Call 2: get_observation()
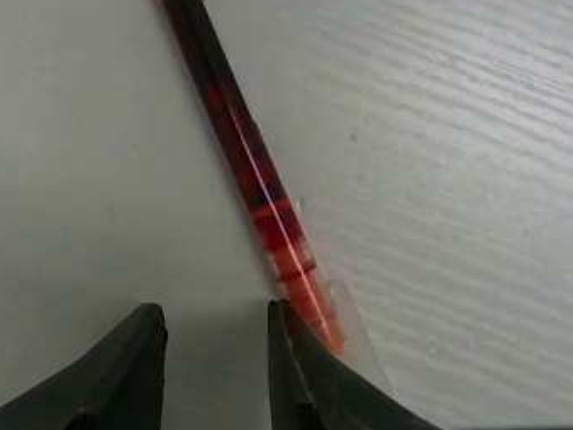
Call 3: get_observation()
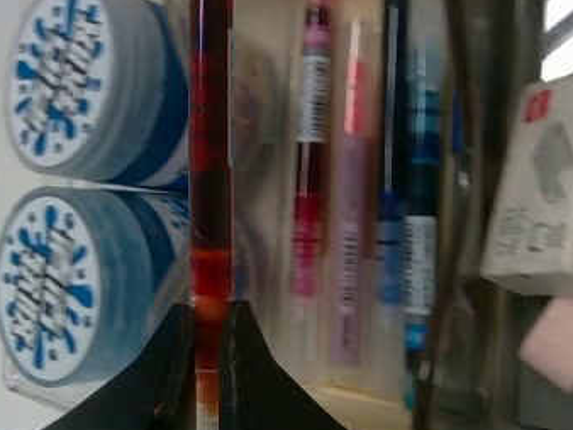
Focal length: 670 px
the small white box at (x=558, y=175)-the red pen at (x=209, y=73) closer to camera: the red pen
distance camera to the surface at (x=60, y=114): 20.6cm
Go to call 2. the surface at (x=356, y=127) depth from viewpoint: 15.3cm
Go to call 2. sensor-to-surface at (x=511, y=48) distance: 15.2cm
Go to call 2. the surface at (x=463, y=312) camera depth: 15.4cm
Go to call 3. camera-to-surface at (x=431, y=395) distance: 14.7cm
